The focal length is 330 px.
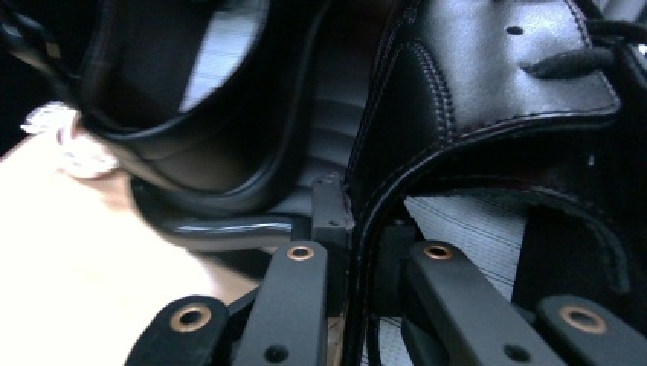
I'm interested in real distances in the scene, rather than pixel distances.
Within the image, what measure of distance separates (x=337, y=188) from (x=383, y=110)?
0.098 ft

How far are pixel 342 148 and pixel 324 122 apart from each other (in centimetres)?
1.9

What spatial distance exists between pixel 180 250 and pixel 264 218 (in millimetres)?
154

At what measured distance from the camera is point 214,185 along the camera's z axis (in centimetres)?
15.6

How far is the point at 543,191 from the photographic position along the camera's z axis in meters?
0.07

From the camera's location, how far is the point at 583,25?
0.243 feet

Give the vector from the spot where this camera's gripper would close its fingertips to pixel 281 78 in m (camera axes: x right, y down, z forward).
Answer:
(-0.029, -0.057, 0.047)

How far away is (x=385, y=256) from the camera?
8.1 centimetres

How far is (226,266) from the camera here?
28.6cm

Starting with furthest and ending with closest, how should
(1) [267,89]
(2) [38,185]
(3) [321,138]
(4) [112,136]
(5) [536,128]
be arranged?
(2) [38,185]
(3) [321,138]
(1) [267,89]
(4) [112,136]
(5) [536,128]

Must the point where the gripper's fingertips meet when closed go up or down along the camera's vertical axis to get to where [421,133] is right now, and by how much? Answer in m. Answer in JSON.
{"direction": "up", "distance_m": 0.017}

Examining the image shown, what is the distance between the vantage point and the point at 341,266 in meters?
0.08

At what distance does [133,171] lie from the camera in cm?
13.8

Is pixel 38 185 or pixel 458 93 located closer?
pixel 458 93

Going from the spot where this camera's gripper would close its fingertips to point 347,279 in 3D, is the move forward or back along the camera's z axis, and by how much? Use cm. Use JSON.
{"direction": "back", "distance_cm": 2.9}

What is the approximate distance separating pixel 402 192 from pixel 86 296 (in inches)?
12.48

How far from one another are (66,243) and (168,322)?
0.34 metres

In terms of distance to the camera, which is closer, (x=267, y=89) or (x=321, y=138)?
(x=267, y=89)

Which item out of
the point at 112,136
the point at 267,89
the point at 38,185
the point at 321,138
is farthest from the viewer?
the point at 38,185

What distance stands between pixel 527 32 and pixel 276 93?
109 mm

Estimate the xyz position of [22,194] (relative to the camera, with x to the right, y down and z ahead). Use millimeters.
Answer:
(-318, 13, 348)

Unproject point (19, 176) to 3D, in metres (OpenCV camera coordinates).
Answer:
(-0.334, -0.007, 0.362)

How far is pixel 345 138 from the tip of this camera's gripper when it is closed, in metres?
0.09

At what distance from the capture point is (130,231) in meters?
0.32

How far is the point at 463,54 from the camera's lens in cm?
7.7

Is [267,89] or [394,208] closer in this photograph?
[394,208]

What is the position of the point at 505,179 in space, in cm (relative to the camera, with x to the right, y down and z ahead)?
(4.1, -0.1, 7.3)
